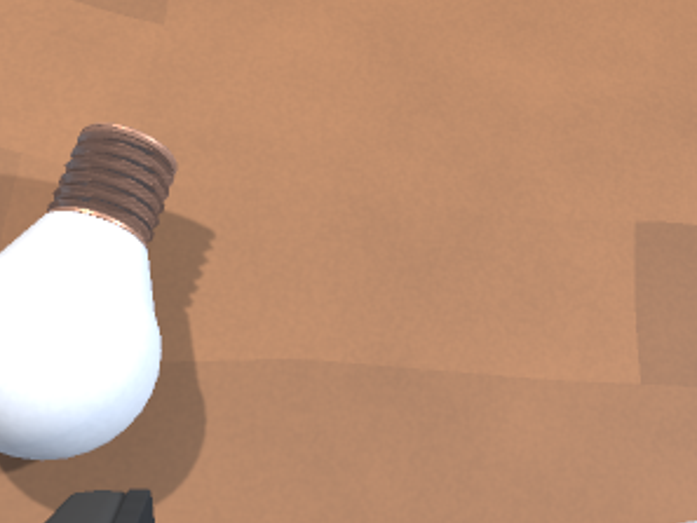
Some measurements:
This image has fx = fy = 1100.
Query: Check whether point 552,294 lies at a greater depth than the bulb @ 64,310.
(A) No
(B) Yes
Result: B
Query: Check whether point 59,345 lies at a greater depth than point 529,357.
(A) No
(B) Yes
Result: A
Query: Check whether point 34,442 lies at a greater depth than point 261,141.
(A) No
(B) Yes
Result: A
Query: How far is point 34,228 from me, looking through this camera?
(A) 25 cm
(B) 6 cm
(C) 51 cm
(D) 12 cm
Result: D
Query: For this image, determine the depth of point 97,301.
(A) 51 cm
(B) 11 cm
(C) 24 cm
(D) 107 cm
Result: B
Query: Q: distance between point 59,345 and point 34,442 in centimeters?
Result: 1 cm
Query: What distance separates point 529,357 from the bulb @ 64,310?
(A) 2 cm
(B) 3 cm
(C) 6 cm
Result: C
